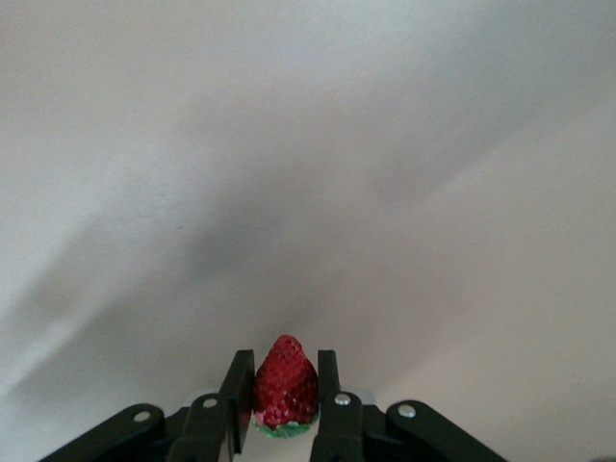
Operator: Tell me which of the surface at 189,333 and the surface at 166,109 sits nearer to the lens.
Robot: surface at 166,109
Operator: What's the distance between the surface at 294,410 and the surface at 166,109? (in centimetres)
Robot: 20.6
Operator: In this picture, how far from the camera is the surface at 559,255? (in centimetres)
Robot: 28.2
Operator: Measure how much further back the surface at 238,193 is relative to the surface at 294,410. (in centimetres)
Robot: 13.6
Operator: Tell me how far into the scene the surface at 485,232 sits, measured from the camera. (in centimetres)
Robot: 27.7
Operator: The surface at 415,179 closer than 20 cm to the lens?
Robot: no
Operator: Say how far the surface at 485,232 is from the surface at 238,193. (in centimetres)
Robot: 18.5
